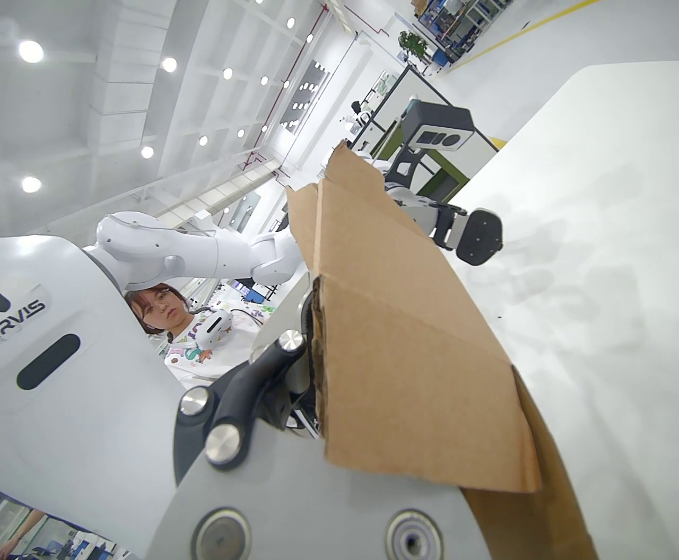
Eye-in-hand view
Between the spot at pixel <519, 228> and the spot at pixel <86, 122>, which is nearer the lens?
spot at pixel <519, 228>
delta depth the spot at pixel <171, 28> vs the spot at pixel <473, 381> (inches)?
128
What's the camera's distance to the spot at pixel <584, 71> (inches)?
14
What's the distance from my viewpoint to the spot at pixel <385, 324> (inches)?
3
